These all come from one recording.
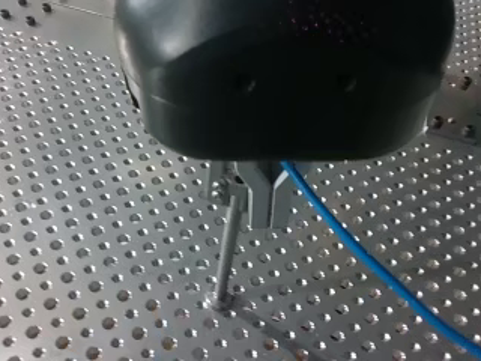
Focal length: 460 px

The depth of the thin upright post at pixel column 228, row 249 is 25.4 cm.
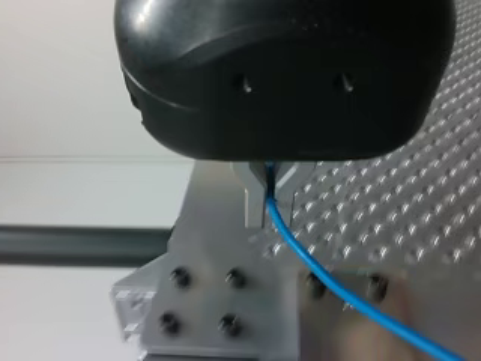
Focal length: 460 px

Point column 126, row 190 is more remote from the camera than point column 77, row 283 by 35.2 cm.
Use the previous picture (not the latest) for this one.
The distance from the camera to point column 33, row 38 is 47.0 cm.
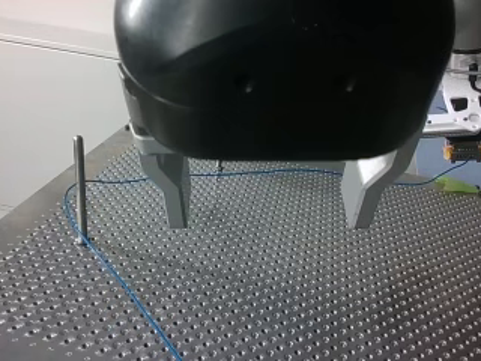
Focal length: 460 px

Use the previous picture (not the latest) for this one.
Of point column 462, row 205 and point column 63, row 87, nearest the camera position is point column 462, row 205.
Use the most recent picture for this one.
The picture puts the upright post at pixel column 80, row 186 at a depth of 59.3 cm.
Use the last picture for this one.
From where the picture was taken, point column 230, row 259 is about 63.9 cm away.
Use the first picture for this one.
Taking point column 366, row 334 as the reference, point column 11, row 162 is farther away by 6.2 cm.
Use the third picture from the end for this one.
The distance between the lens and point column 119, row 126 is 39.8 cm.
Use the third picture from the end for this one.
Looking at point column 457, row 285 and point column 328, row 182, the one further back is point column 328, row 182.
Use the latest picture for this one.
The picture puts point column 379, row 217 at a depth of 81.0 cm.
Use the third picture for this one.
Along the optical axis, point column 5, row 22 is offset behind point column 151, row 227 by 102.8 cm.
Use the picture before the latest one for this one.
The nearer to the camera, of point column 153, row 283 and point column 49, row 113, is point column 153, row 283.
